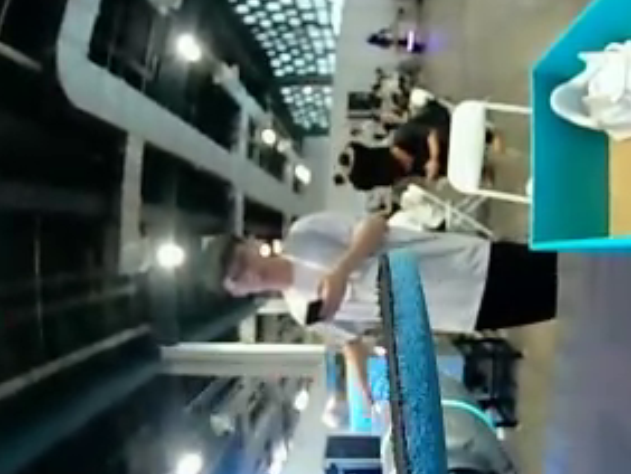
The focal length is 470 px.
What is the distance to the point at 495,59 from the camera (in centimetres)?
383.4

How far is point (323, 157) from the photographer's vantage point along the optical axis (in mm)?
7788

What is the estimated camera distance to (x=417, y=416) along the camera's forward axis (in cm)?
9.0

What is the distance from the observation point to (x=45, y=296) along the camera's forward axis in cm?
442.2

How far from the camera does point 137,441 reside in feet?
16.930

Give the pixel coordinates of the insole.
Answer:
(410, 378)

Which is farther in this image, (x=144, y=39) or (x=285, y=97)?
(x=285, y=97)

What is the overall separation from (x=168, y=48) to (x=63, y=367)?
178.44 inches

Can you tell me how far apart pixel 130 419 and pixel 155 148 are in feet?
11.411

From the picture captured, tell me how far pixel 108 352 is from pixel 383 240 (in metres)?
4.749

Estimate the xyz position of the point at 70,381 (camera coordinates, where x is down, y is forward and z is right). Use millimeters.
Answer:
(1384, 4531, -2786)

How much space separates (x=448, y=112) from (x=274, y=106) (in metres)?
4.320

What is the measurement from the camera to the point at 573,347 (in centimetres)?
75.2

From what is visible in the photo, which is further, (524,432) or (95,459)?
(95,459)

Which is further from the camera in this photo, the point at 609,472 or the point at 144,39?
the point at 144,39

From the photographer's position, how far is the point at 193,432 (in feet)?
20.790

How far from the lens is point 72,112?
4.752 m

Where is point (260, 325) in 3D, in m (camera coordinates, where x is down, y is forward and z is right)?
(1.356, 7.353, -0.888)
